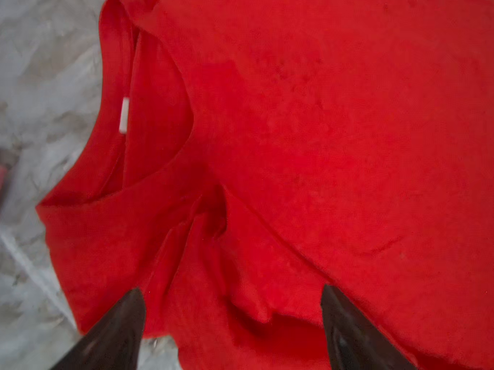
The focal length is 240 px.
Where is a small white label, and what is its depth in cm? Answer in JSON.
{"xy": [125, 102], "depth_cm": 20.4}
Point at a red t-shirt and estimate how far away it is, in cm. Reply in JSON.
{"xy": [340, 146], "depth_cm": 24.8}
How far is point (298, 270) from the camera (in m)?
0.207
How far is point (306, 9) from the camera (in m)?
0.282
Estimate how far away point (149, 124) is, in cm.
20.6
